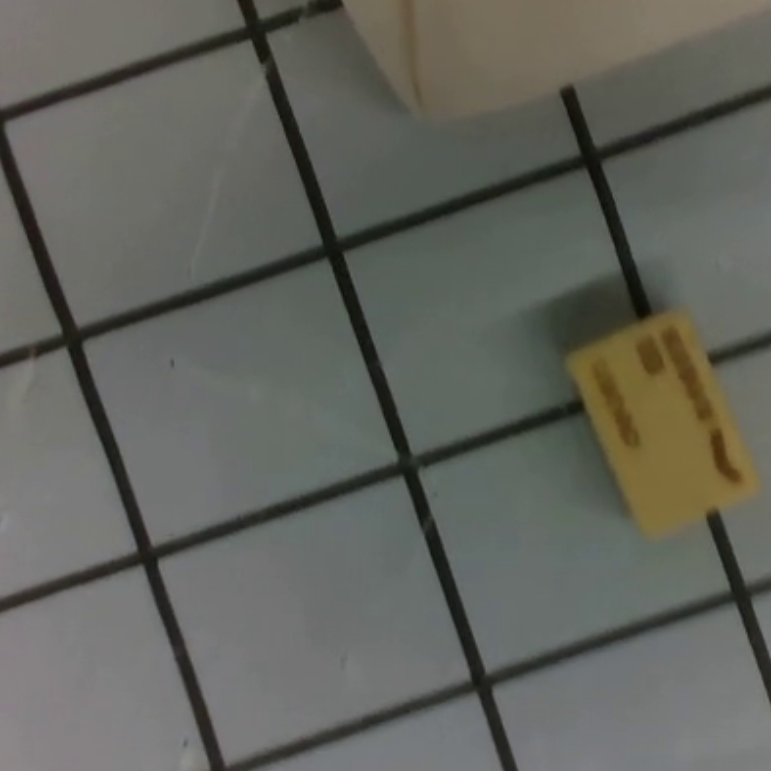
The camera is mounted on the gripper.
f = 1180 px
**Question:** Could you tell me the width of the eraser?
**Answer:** 23 millimeters

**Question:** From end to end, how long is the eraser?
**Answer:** 36 millimeters

